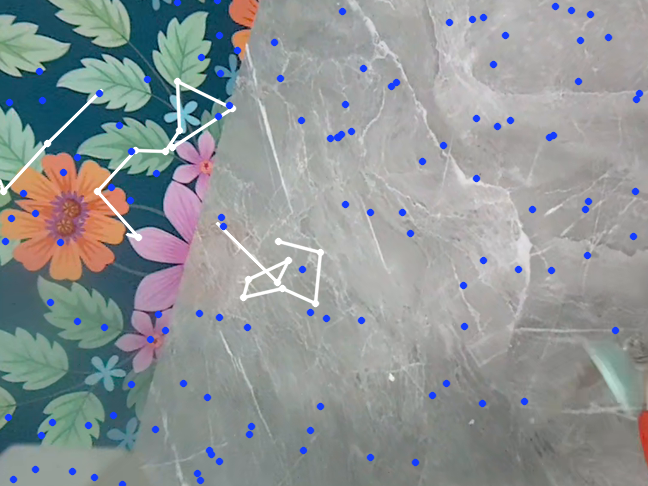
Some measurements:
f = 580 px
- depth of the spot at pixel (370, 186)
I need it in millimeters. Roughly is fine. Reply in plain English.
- About 427 mm from the camera.
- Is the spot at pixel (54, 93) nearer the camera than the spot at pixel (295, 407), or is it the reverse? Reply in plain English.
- It looks like the spot at pixel (295, 407) is nearer.
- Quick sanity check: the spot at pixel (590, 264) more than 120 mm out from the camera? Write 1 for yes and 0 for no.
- 1
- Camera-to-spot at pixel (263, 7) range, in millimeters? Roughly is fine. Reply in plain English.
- Close to 630 mm.
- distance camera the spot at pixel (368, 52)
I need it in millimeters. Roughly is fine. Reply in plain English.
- It's about 474 mm away.
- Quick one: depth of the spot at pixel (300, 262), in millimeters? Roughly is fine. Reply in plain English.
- Somewhere near 470 mm.
